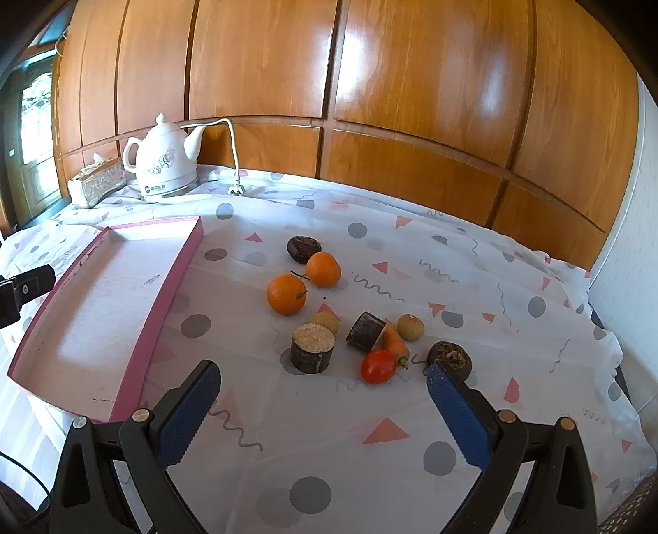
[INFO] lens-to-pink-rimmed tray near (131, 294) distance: 23 centimeters.
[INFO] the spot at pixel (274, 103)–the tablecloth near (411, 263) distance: 42 centimeters.
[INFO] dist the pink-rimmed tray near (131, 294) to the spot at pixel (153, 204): 27 centimeters.
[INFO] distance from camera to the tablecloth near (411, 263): 35 centimeters.
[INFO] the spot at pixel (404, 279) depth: 32 centimeters.
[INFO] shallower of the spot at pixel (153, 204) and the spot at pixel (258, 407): The spot at pixel (258, 407).
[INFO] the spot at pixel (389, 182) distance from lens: 46 centimeters.
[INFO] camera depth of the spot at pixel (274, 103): 42 centimeters.
